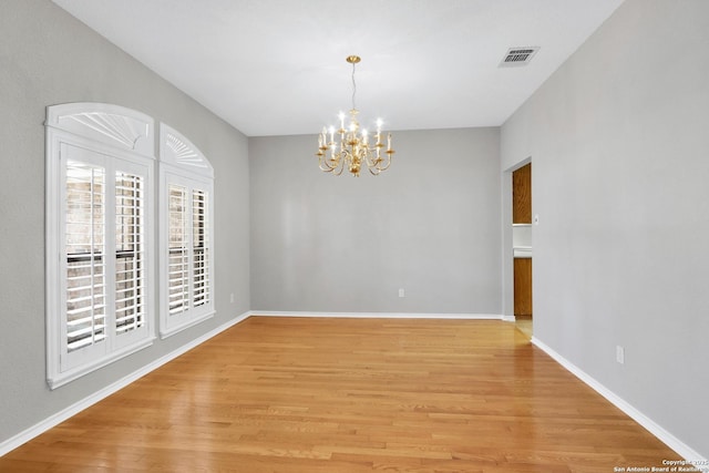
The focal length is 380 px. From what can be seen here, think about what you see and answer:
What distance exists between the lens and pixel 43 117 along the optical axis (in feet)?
8.31

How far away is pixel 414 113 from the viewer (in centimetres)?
506

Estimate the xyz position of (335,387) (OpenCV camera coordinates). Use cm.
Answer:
(-16, 127, 321)

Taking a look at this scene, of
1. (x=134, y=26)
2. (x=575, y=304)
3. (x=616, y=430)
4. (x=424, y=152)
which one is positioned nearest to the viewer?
(x=616, y=430)

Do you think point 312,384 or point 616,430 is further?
point 312,384

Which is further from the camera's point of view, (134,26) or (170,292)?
(170,292)

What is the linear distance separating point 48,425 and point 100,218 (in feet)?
4.81

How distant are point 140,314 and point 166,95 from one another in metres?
2.20

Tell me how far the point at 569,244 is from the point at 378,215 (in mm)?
2900

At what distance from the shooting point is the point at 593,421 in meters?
2.59

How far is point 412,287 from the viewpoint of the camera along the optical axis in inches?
232

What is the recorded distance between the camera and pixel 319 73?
3764mm

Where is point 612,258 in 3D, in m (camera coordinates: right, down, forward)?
(1.95, 0.17, 2.90)

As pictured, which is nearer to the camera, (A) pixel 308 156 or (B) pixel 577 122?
(B) pixel 577 122

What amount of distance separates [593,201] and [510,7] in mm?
1660

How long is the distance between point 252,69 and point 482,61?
7.13ft

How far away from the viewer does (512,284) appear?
5.64m

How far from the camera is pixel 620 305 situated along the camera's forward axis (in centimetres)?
279

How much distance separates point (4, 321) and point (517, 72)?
4544 millimetres

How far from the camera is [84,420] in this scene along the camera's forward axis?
267 centimetres

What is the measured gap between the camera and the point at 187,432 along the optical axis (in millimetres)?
2486

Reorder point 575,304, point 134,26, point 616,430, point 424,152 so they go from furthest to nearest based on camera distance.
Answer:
point 424,152
point 575,304
point 134,26
point 616,430

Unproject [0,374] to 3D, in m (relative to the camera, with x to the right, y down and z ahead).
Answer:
(-2.08, 0.81, 2.25)
